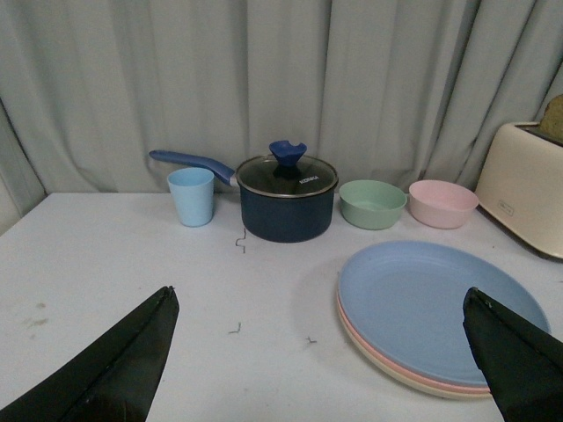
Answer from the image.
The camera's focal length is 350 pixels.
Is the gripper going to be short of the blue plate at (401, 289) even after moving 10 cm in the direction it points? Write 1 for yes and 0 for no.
1
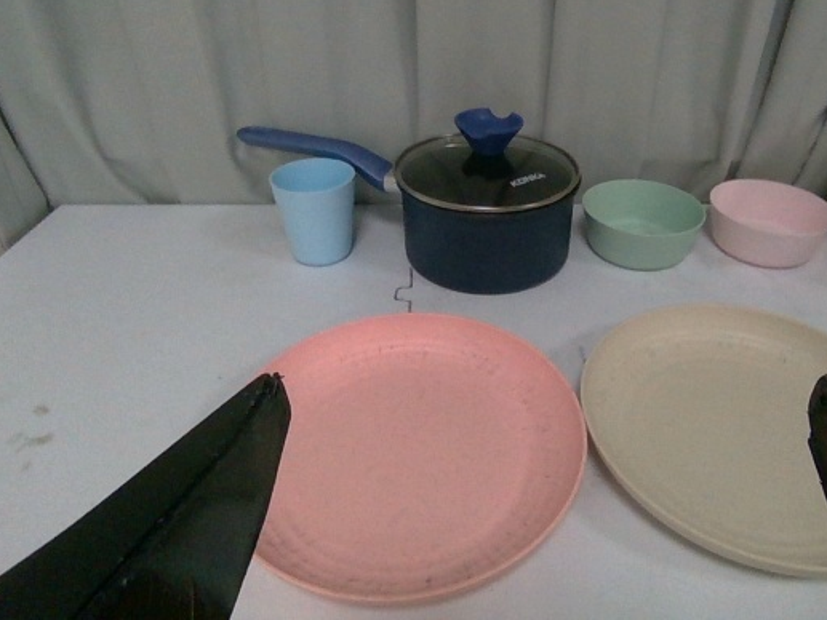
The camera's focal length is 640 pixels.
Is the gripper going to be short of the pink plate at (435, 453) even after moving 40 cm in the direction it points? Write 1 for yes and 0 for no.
0
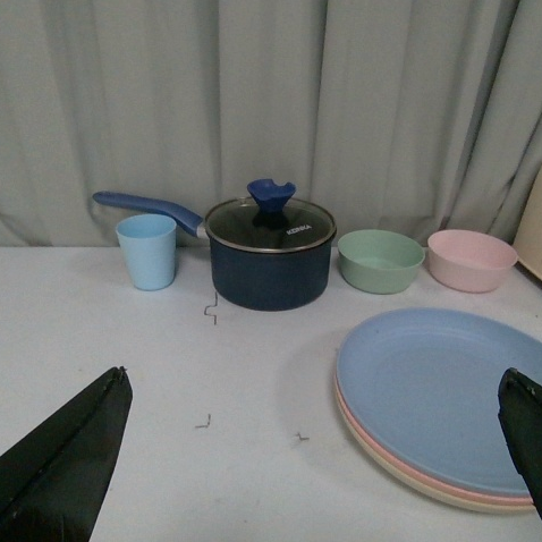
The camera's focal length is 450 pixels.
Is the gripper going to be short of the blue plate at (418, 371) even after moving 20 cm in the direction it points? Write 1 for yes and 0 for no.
1
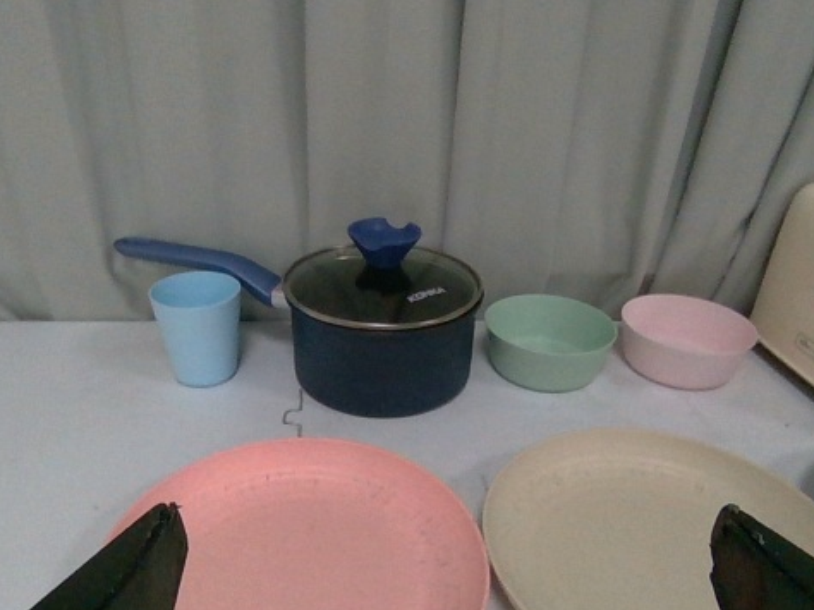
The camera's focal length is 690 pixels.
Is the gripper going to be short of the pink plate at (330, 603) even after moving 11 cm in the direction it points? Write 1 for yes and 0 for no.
1
